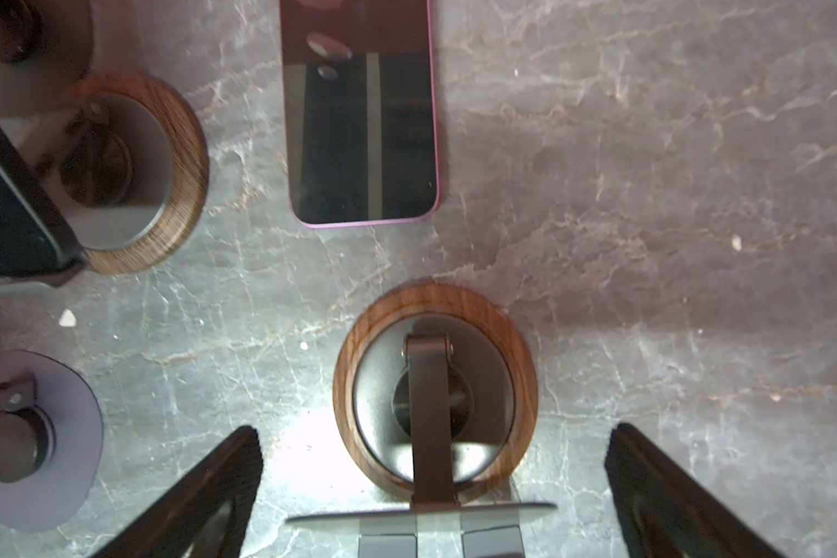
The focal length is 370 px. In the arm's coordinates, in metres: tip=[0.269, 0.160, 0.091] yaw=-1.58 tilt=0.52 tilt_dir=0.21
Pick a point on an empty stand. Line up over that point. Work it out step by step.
Empty stand: pixel (436, 391)
Going straight down, the gripper lands at: (444, 370)
Gap right in the image ≈ -0.003 m
Gap up in the image ≈ -0.008 m
Image right, in the arm's axes = (cos(yaw), sin(yaw)) = (cos(-1.58), sin(-1.58)) = (-0.009, -1.000)
Image up, in the arm's axes = (-sin(yaw), cos(yaw)) = (1.000, -0.009)
Move = gap right × image right + gap up × image up = -0.003 × (-0.009, -1.000) + (-0.008) × (1.000, -0.009) = (-0.008, 0.003) m
New position = tip + move = (0.269, 0.160) + (-0.008, 0.003) = (0.261, 0.163) m
Distance to move = √((-0.008)² + 0.003²) = 0.009 m
Lined up to begin with (within 0.02 m)? 0.009 < 0.02, so yes
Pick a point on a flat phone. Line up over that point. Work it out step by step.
Flat phone: pixel (361, 86)
Going straight down, the gripper lands at: (444, 370)
Gap right in the image ≈ -0.037 m
Gap up in the image ≈ 0.118 m
Image right, in the arm's axes = (cos(yaw), sin(yaw)) = (cos(-1.58), sin(-1.58)) = (-0.009, -1.000)
Image up, in the arm's axes = (-sin(yaw), cos(yaw)) = (1.000, -0.009)
Move = gap right × image right + gap up × image up = -0.037 × (-0.009, -1.000) + 0.118 × (1.000, -0.009) = (0.118, 0.036) m
New position = tip + move = (0.269, 0.160) + (0.118, 0.036) = (0.387, 0.196) m
Distance to move = √(0.118² + 0.036²) = 0.123 m
Lined up to begin with (within 0.02 m)? 0.123 ≥ 0.02, so no
